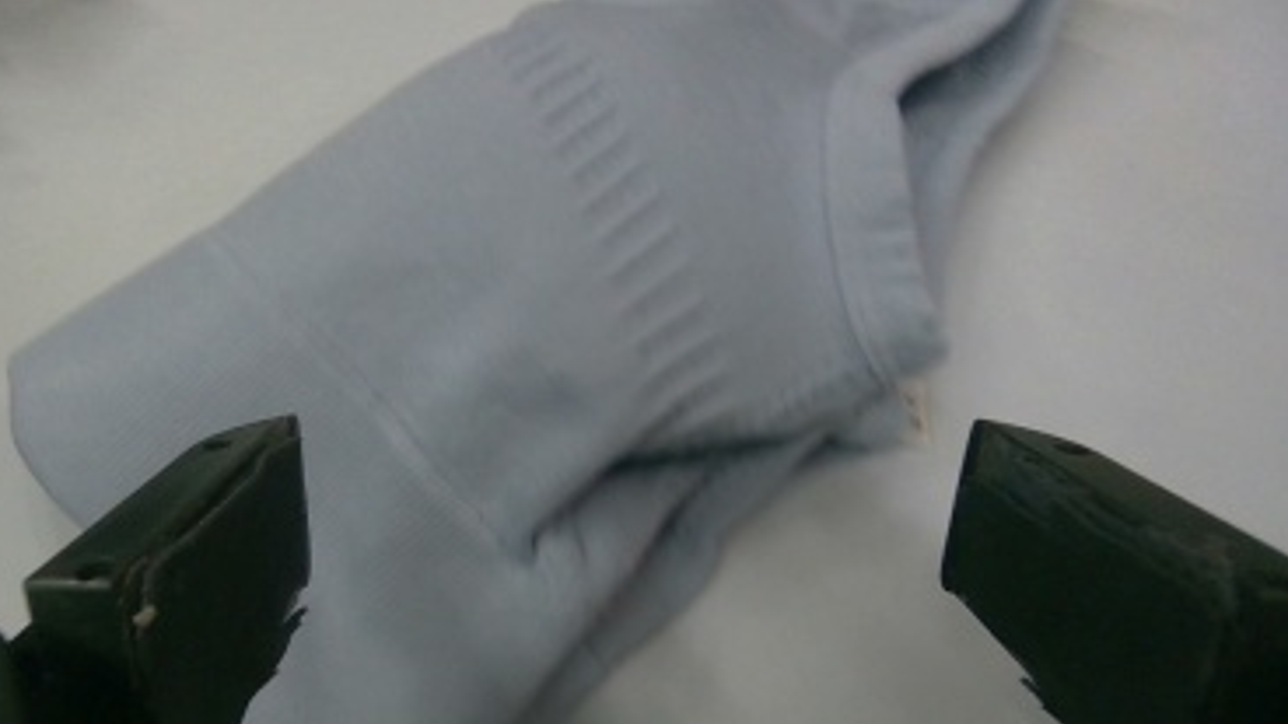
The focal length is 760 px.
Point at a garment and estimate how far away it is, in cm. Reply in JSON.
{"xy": [572, 292], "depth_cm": 14.0}
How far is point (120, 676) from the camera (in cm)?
6.1
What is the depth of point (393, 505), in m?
0.141
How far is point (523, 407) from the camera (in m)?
0.140
